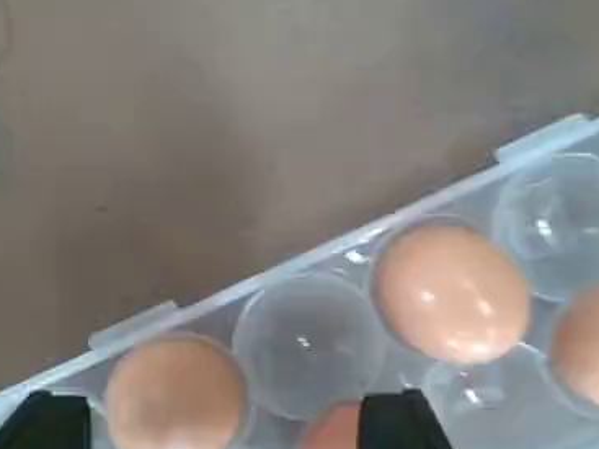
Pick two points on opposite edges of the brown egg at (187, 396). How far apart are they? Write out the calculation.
True span ≈ 4.3 cm
Edge pixels: (111, 435), (238, 371)
Span in the image = √((238 − 111)² + (435 − 371)²) = 142 px
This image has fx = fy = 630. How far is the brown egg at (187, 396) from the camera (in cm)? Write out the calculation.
Depth = focal length × true span / span in the image = 630 × 4.3 / 142 = 19.1 cm
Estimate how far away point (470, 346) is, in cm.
18.9
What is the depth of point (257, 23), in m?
0.227
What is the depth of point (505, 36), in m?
0.231
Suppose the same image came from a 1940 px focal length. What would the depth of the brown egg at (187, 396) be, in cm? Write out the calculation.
Depth = focal length × true span / span in the image = 1940 × 4.3 / 142 = 58.7 cm
